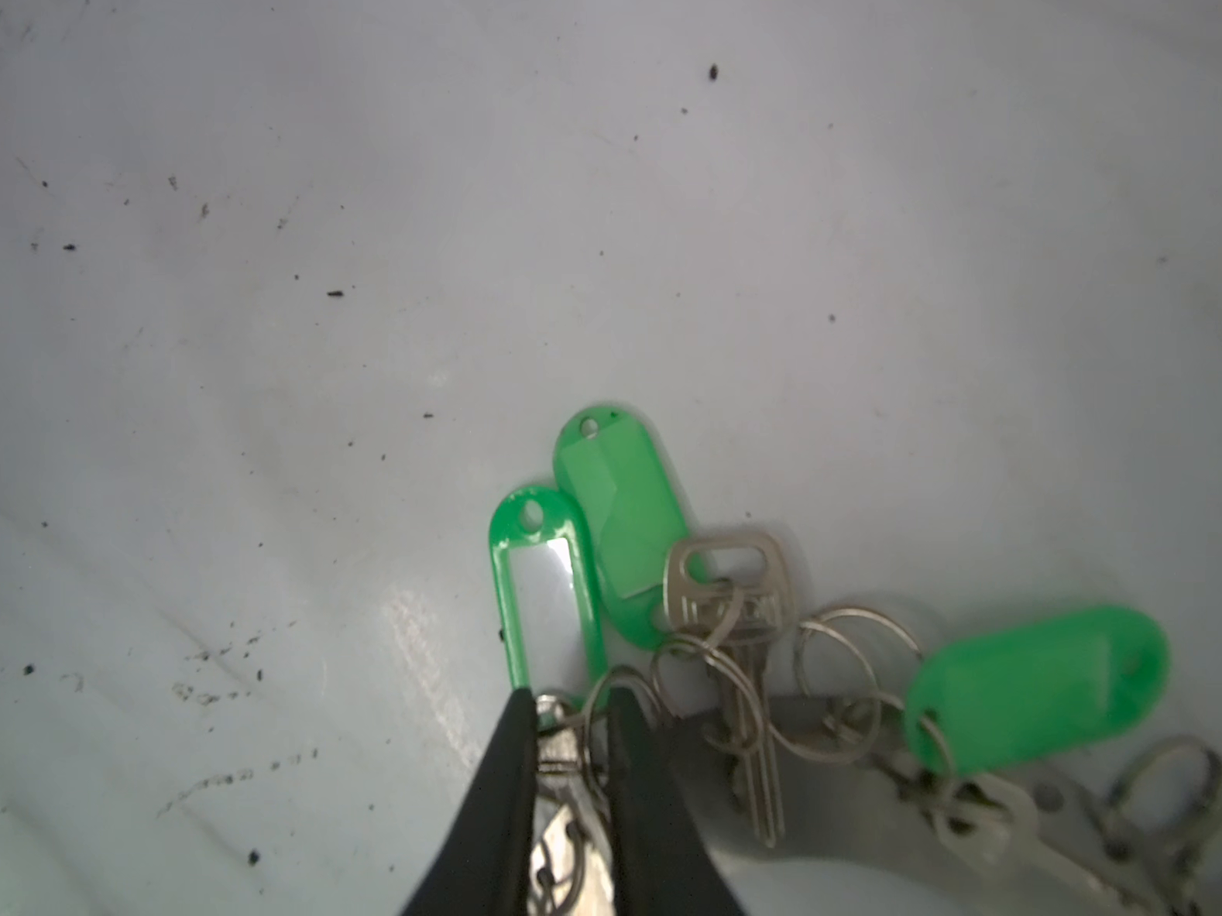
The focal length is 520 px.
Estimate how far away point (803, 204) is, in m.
0.108
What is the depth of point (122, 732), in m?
0.134
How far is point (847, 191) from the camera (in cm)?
10.6
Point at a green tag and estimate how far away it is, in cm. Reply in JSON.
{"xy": [609, 468], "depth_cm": 11.1}
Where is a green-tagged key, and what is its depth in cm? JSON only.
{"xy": [1028, 691], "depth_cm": 8.7}
